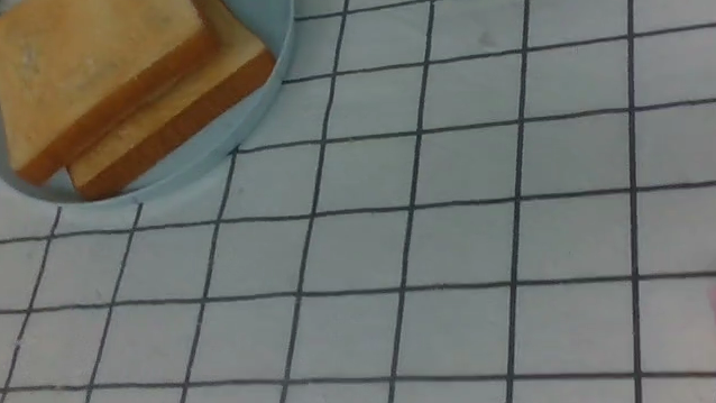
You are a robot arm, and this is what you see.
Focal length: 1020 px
Question: I'm wondering how far the surface at (116, 364) is from the surface at (553, 264).
[A] 4.4 centimeters
[B] 20.3 centimeters
[C] 43.5 centimeters
[D] 9.5 centimeters
Answer: [B]

Question: What's the distance from my viewpoint to the surface at (641, 135)?
[A] 23.0 centimeters
[B] 42.4 centimeters
[C] 12.5 centimeters
[D] 78.1 centimeters
Answer: [B]

Question: Would the surface at (319, 7) be more than 30 centimeters from the camera in this shot?
[A] No
[B] Yes
Answer: [B]

Question: The surface at (280, 73) vs the surface at (553, 264): is the first one nearer the camera?
[A] Yes
[B] No
Answer: [B]

Question: How far off is the surface at (249, 287) from the surface at (319, 7)?
[A] 3.7 centimeters
[B] 1.8 centimeters
[C] 16.0 centimeters
[D] 7.7 centimeters
Answer: [C]

